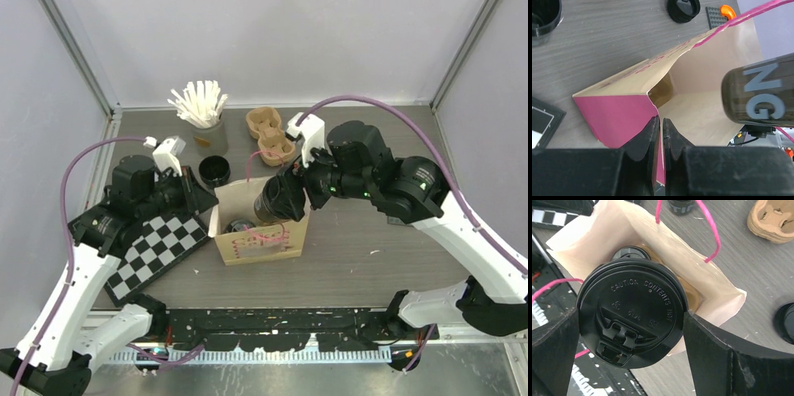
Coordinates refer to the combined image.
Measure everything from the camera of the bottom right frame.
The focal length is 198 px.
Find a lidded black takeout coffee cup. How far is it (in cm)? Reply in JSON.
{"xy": [631, 310], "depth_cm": 14.2}
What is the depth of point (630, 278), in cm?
13.6
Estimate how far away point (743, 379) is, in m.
0.064
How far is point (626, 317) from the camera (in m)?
0.143
